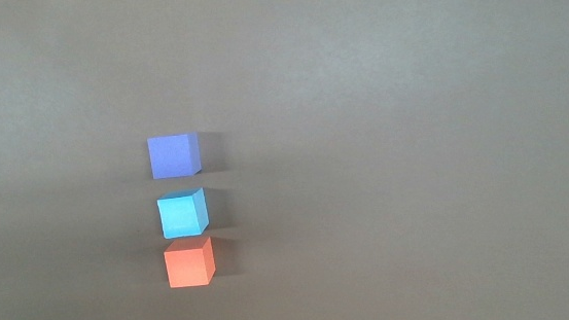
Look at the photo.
* **width of the blue block near (174, 155) in scene:** 70 millimeters
* **the blue block near (174, 155) to the orange block near (188, 256) dist:** 155 millimeters
